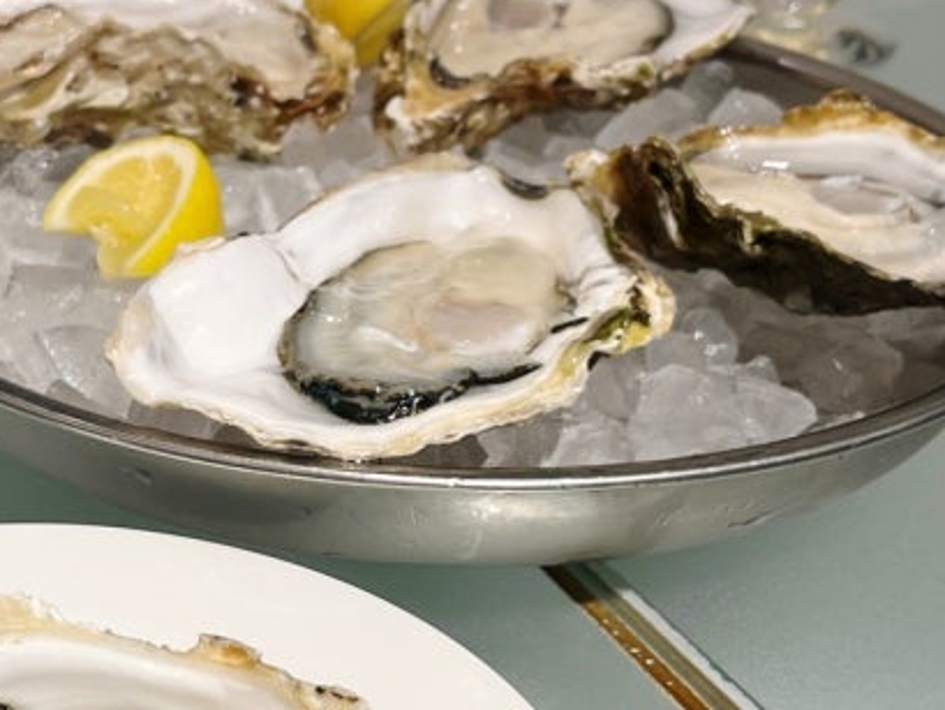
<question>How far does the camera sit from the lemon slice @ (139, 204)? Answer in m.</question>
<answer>About 0.673 m from the camera.</answer>
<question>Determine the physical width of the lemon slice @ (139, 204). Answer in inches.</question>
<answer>1.8 in wide.</answer>
